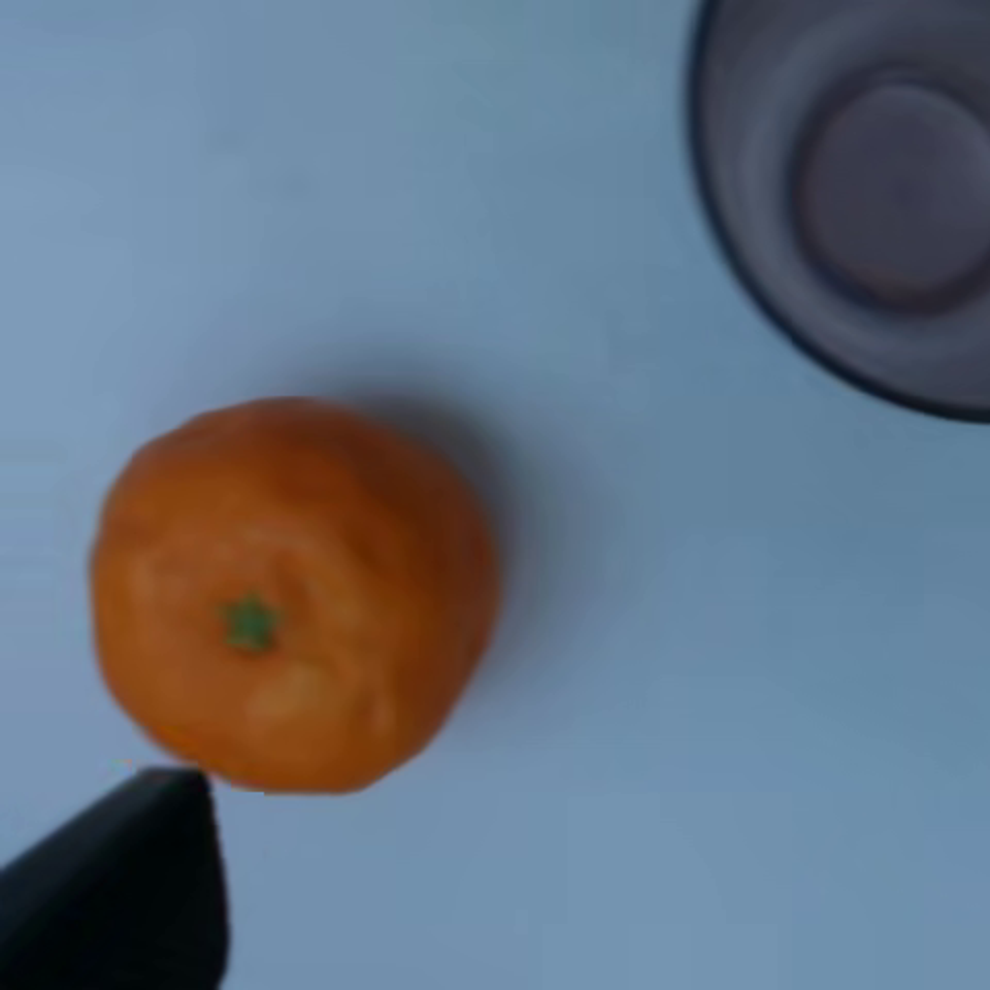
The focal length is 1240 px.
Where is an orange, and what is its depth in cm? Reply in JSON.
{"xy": [291, 595], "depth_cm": 20.9}
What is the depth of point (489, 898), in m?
0.27
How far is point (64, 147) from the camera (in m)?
0.25
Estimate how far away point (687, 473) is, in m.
0.25
